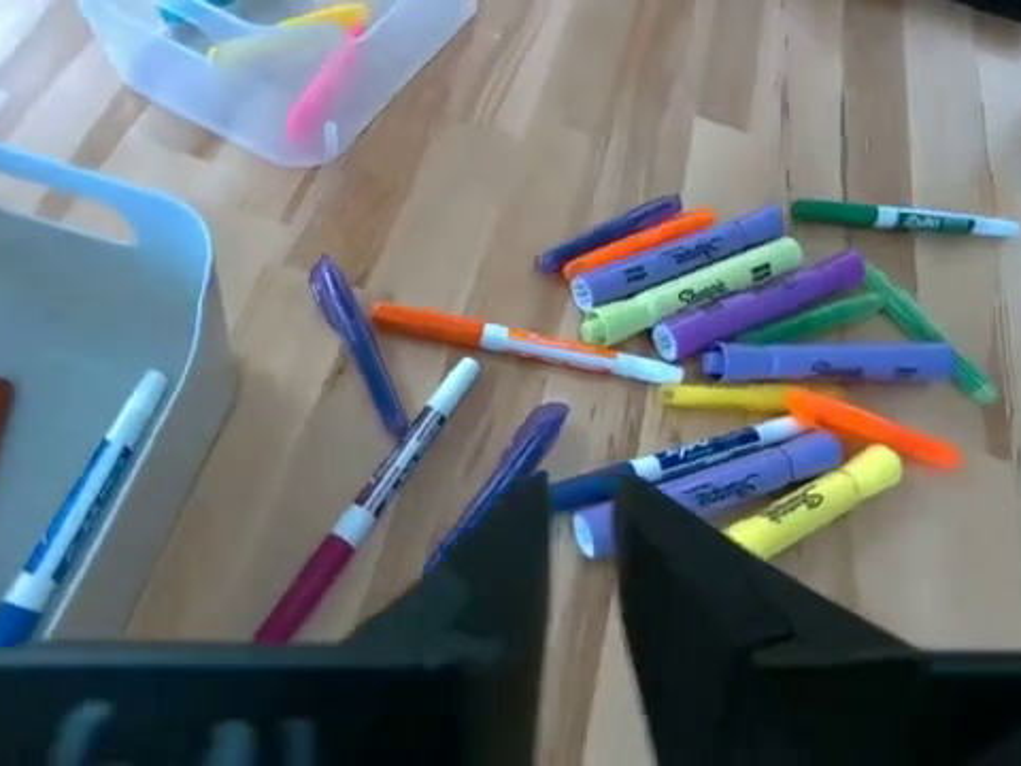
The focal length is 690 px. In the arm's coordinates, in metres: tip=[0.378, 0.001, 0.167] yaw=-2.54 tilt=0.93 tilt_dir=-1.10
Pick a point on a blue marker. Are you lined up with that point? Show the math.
Blue marker: at (11, 624)
Where the gripper would land, going straight down: (487, 685)
Offset right in the picture ~ -0.150 m
Offset up in the picture ~ 0.011 m
Picture right, in the arm's axes = (cos(yaw), sin(yaw)) = (cos(-2.54), sin(-2.54)) = (-0.824, -0.566)
Picture up, in the arm's axes = (-sin(yaw), cos(yaw)) = (0.566, -0.824)
Move = offset right * picture right + offset up * picture up = -0.150 * (-0.824, -0.566) + 0.011 * (0.566, -0.824) = (0.130, 0.076) m
New position = tip + move = (0.378, 0.001) + (0.130, 0.076) = (0.508, 0.077) m
Distance to move = sqrt(0.130**2 + 0.076**2) = 0.151 m
Lined up (within 0.02 m)? 0.151 >= 0.02, so no
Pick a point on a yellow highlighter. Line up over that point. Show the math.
Yellow highlighter: at (830, 496)
Where the gripper would land, going straight down: (487, 685)
Offset right in the picture ~ 0.133 m
Offset up in the picture ~ 0.070 m
Picture right, in the arm's axes = (cos(yaw), sin(yaw)) = (cos(-2.54), sin(-2.54)) = (-0.824, -0.566)
Picture up, in the arm's axes = (-sin(yaw), cos(yaw)) = (0.566, -0.824)
Move = offset right * picture right + offset up * picture up = 0.133 * (-0.824, -0.566) + 0.070 * (0.566, -0.824) = (-0.070, -0.133) m
New position = tip + move = (0.378, 0.001) + (-0.070, -0.133) = (0.308, -0.132) m
Distance to move = sqrt((-0.070)**2 + (-0.133)**2) = 0.150 m
Lined up already (within 0.02 m)? 0.150 >= 0.02, so no
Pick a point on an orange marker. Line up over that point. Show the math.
Orange marker: at (819, 411)
Where the gripper would land, going straight down: (487, 685)
Offset right in the picture ~ 0.137 m
Offset up in the picture ~ 0.109 m
Picture right, in the arm's axes = (cos(yaw), sin(yaw)) = (cos(-2.54), sin(-2.54)) = (-0.824, -0.566)
Picture up, in the arm's axes = (-sin(yaw), cos(yaw)) = (0.566, -0.824)
Move = offset right * picture right + offset up * picture up = 0.137 * (-0.824, -0.566) + 0.109 * (0.566, -0.824) = (-0.051, -0.167) m
New position = tip + move = (0.378, 0.001) + (-0.051, -0.167) = (0.327, -0.166) m
Distance to move = sqrt((-0.051)**2 + (-0.167)**2) = 0.175 m
Lined up already (within 0.02 m)? 0.175 >= 0.02, so no
